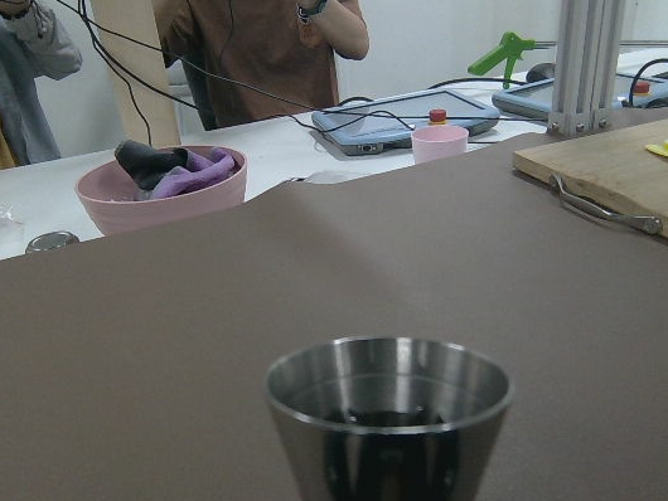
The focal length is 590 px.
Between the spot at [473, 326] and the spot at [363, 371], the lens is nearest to the spot at [363, 371].
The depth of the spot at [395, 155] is 97 cm.
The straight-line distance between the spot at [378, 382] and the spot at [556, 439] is 13 cm.
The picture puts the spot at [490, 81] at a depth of 135 cm.
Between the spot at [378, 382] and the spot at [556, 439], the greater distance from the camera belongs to the spot at [556, 439].
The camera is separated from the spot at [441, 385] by 19 cm.
